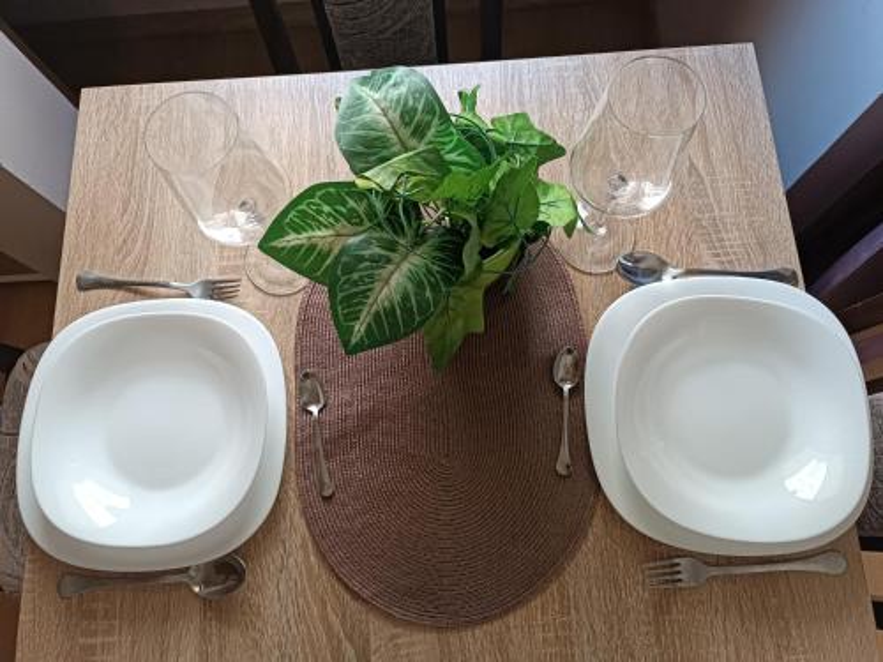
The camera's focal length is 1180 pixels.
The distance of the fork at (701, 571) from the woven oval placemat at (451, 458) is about 249 millimetres.
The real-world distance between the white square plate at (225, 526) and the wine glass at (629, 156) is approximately 513 millimetres.
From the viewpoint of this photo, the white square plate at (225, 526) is 1069 millimetres away.
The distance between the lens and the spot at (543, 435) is 1115 millimetres.
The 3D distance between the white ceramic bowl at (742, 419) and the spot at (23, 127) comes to 966 millimetres.
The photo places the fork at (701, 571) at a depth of 1054 millimetres.
